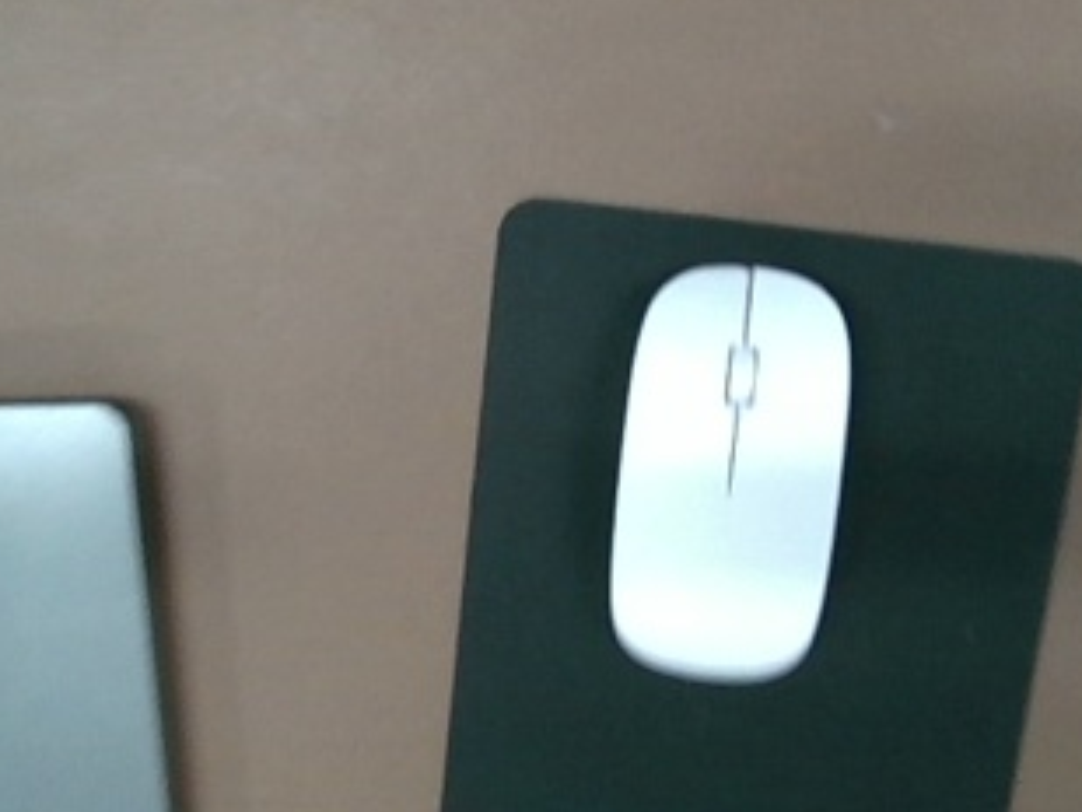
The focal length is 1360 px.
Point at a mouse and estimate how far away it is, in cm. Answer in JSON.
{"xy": [733, 428], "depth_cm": 35.4}
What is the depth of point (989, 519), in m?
0.376
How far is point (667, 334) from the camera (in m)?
0.353
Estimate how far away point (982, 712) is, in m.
0.387
